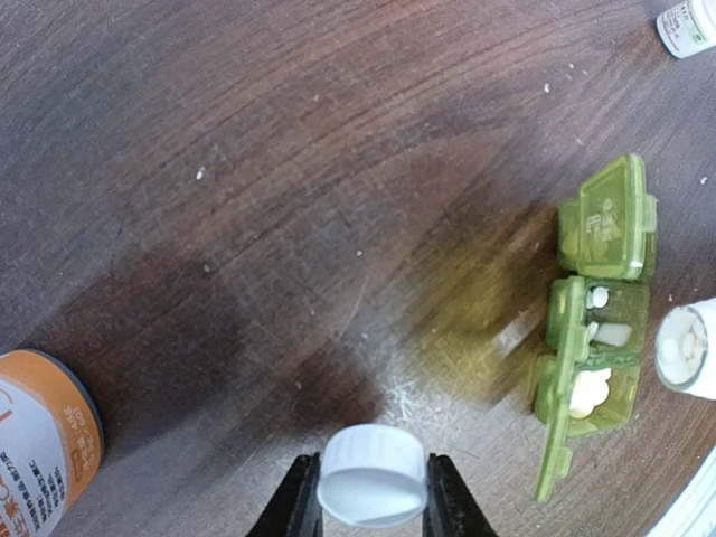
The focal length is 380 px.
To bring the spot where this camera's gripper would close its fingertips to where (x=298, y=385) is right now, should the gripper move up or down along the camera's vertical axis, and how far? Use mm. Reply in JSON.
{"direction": "up", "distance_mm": 20}

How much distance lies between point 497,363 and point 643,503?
0.166 m

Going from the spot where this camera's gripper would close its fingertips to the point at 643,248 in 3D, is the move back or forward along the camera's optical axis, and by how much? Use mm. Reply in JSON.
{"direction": "back", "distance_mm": 27}

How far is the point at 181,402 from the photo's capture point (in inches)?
4.15

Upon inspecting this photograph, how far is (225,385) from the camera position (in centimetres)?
10.8

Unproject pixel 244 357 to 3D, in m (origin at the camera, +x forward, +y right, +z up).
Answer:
(0.109, -0.038, -0.024)

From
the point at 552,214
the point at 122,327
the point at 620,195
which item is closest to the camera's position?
the point at 620,195

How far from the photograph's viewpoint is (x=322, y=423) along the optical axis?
0.115 metres

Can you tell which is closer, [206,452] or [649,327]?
[206,452]

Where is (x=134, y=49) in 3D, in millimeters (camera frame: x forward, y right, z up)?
(93, -78, 77)

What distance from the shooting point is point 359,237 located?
114 millimetres

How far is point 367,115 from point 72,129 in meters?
0.100

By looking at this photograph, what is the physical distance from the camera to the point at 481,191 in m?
0.121

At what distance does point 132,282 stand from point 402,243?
0.085 meters

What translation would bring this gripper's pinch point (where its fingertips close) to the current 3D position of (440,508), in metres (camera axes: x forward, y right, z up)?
(-0.023, 0.014, 0.004)

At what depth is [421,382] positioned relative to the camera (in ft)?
0.398

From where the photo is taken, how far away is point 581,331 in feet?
0.241

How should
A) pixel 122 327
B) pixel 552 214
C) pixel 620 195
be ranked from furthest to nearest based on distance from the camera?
1. pixel 552 214
2. pixel 122 327
3. pixel 620 195

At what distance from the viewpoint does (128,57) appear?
9.3cm

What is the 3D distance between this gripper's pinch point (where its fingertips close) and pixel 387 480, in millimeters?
16

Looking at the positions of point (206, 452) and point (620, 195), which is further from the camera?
point (206, 452)

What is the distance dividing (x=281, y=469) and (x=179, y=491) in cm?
3.9

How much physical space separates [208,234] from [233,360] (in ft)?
0.127

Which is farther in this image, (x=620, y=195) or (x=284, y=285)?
(x=284, y=285)

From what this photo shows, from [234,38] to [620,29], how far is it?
7.15 inches

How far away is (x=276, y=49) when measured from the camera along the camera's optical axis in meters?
0.104

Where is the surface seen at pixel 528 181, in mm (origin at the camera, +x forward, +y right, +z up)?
(125, 58, 35)
